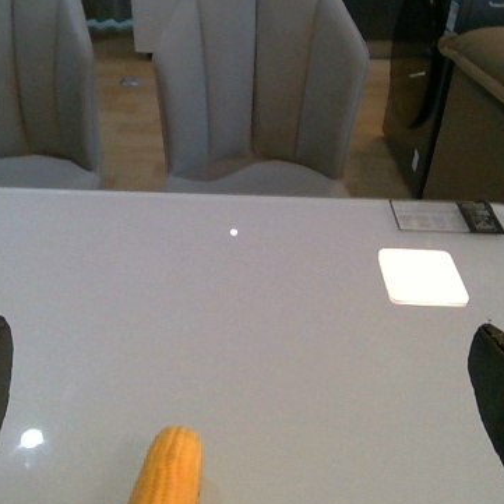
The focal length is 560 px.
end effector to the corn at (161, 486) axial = 15.7 cm
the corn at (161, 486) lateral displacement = 3.1 cm left
